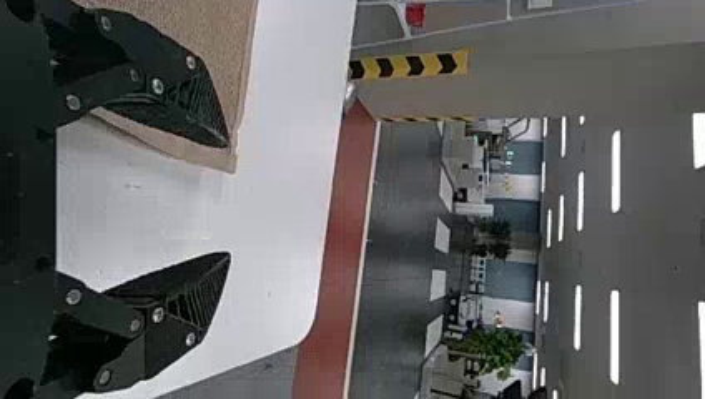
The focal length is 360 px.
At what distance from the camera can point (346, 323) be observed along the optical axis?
9.459ft

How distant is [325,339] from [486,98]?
199.4 centimetres

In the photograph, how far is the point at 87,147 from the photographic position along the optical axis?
19.4 centimetres

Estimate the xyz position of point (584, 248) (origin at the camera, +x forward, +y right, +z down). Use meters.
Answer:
(7.318, 4.626, 1.033)

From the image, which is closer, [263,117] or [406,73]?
[263,117]

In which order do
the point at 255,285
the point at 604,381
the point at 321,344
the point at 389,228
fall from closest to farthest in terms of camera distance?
the point at 255,285, the point at 321,344, the point at 389,228, the point at 604,381

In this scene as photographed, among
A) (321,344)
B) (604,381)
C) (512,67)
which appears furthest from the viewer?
(604,381)

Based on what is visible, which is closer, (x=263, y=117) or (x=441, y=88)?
(x=263, y=117)

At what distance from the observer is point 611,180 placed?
19.317ft

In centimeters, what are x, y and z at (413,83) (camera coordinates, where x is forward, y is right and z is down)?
(231.5, 35.5, -73.3)

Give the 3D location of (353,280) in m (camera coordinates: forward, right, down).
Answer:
(2.943, -0.038, 0.669)

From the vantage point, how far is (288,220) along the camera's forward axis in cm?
38.2

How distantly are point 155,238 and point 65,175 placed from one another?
6.6cm

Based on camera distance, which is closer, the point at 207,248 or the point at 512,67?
the point at 207,248

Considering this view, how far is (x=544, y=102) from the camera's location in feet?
7.657

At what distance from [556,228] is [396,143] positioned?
904.1 centimetres

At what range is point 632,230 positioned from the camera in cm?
478.5

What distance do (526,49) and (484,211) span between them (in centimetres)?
738.7

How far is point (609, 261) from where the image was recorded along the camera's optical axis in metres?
5.693

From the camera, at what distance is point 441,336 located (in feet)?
26.376

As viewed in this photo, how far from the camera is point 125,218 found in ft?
0.710

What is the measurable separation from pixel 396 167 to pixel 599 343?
4845 millimetres

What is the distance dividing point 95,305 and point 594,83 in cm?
252.6
